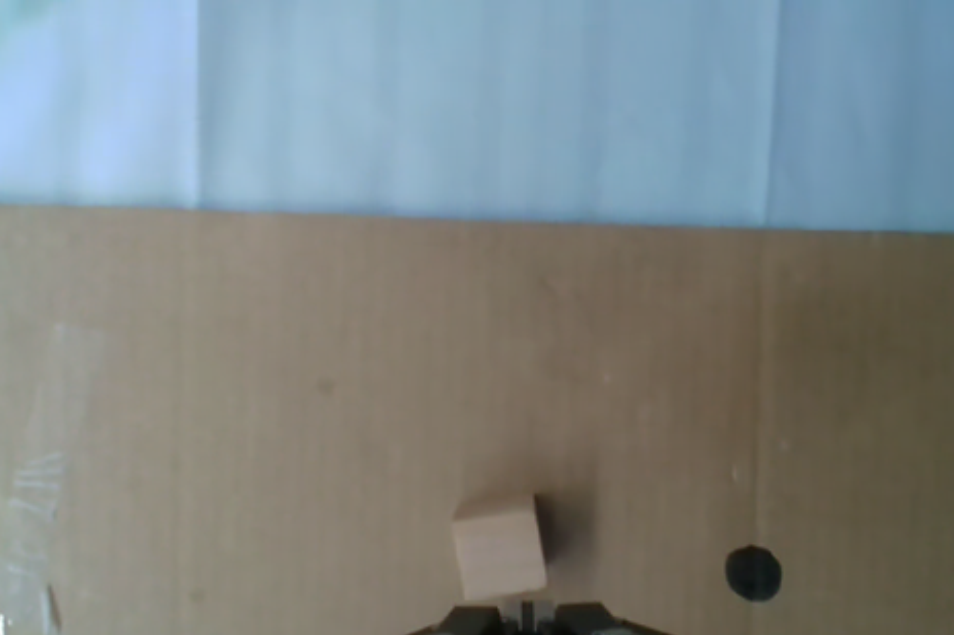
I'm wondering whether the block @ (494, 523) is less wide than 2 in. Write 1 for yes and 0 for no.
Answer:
1
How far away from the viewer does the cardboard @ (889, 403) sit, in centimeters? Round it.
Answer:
36
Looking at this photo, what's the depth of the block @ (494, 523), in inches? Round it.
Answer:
14
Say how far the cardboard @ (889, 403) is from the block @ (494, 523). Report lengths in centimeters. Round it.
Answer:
16
